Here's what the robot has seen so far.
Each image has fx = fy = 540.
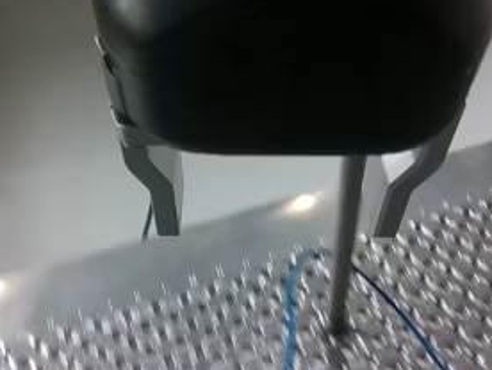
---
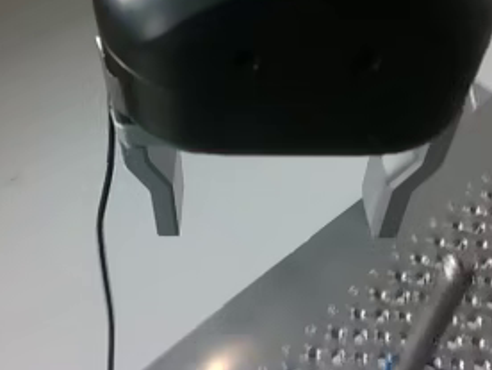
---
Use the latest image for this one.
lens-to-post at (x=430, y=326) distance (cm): 22
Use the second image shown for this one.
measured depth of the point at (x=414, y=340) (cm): 24
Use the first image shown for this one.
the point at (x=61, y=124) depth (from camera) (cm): 160
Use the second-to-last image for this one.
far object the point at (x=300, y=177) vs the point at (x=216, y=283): point at (x=300, y=177)
